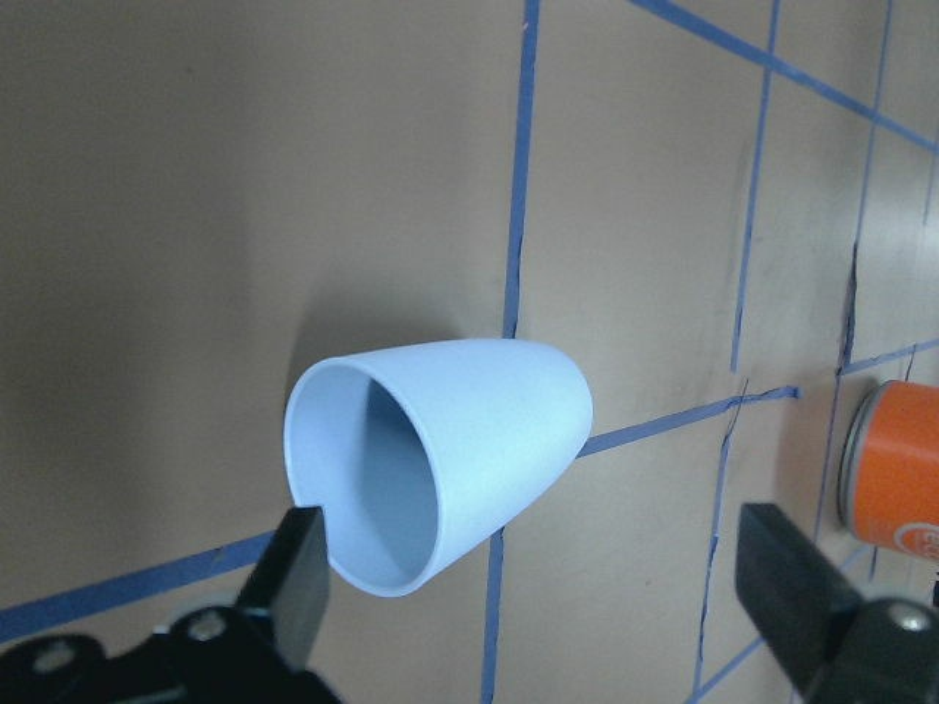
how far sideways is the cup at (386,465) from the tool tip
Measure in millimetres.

left 50 mm

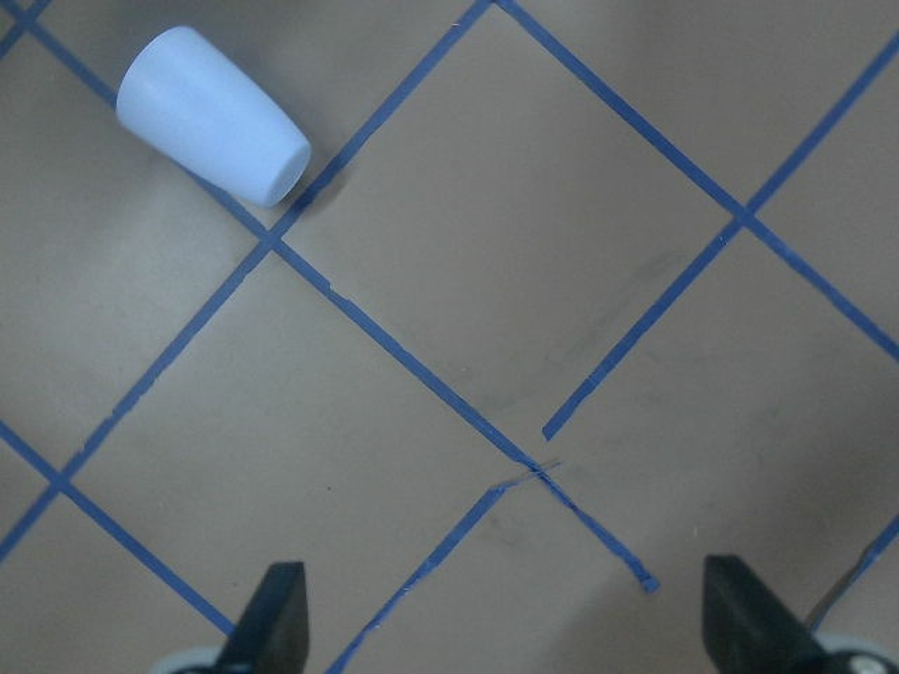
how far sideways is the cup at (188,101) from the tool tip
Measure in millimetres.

left 176 mm

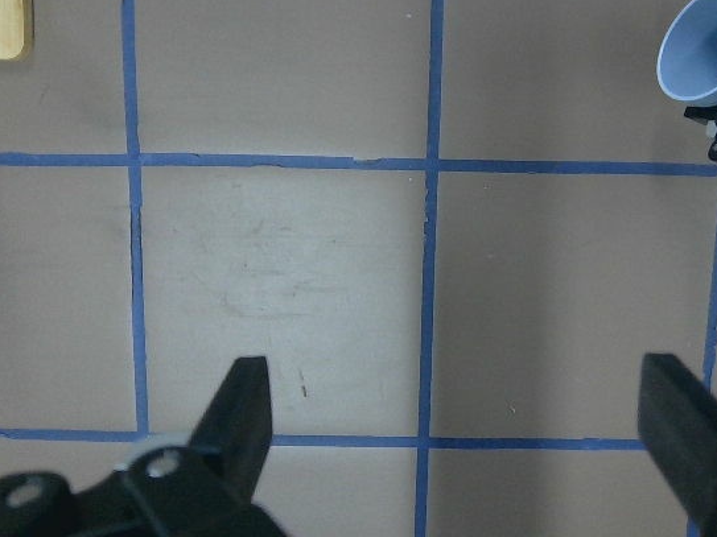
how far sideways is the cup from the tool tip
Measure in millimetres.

right 176 mm

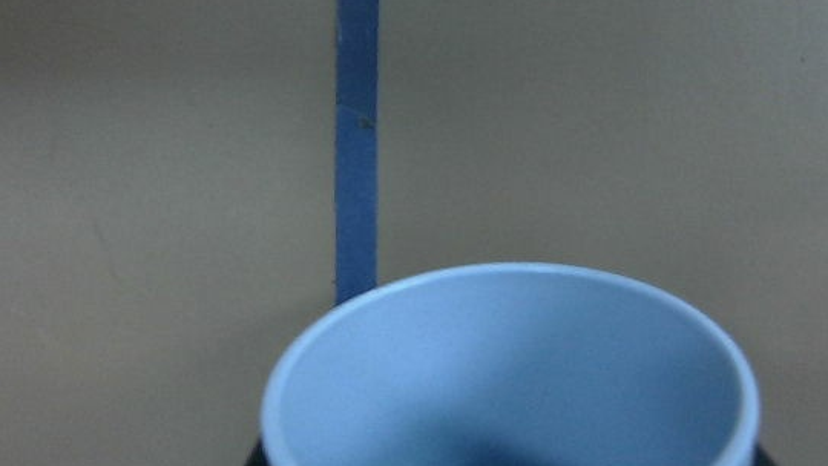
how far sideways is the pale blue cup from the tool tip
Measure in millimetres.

left 4 mm

